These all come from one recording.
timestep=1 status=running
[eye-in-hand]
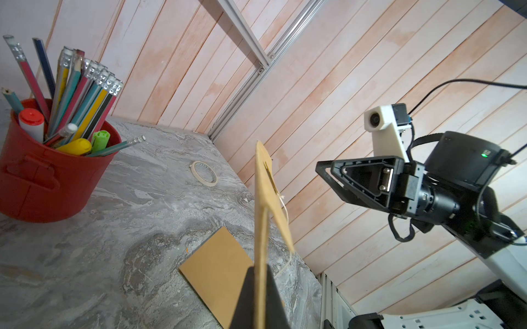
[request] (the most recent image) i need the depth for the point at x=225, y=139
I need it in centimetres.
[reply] About 84.6cm.
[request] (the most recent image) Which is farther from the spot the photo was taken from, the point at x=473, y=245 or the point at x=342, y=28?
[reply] The point at x=342, y=28.
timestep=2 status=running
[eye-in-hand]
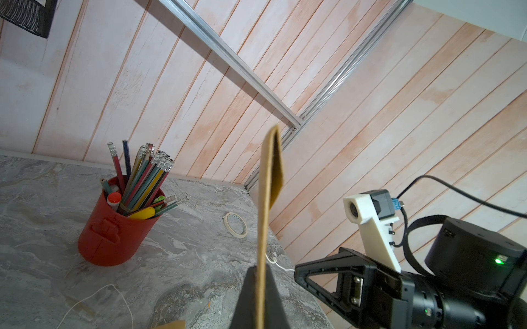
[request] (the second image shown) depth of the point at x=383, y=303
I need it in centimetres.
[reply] About 18.9cm.
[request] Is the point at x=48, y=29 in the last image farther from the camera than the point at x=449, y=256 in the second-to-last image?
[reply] No.
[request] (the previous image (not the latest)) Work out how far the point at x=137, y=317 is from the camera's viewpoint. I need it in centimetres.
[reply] About 23.4cm.
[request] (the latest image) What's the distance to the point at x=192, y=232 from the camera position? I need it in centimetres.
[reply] About 47.7cm.
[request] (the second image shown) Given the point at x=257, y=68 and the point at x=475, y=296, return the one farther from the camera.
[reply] The point at x=257, y=68.
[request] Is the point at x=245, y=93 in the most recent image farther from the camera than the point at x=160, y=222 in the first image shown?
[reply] Yes.
